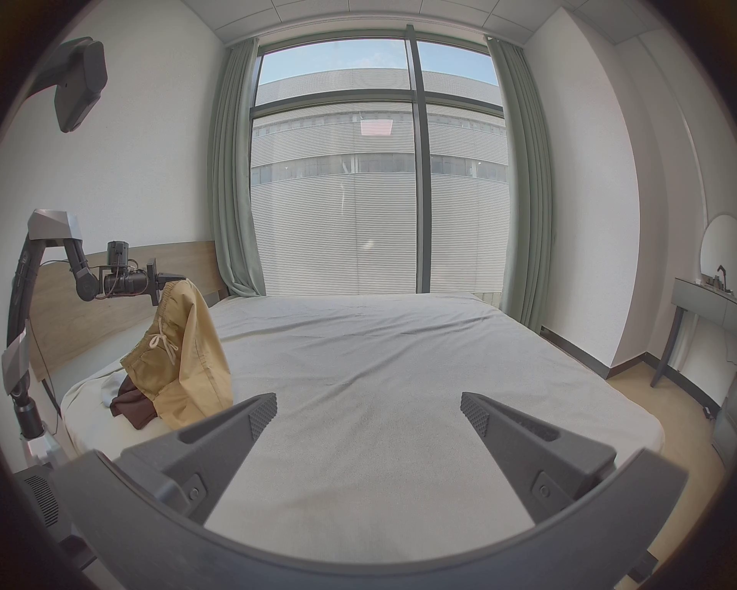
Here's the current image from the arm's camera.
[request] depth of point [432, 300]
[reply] ~128.4 cm
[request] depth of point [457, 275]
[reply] ~149.6 cm
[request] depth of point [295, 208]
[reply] ~148.1 cm
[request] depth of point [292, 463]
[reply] ~29.7 cm
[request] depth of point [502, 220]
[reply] ~137.5 cm
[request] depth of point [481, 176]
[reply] ~131.0 cm
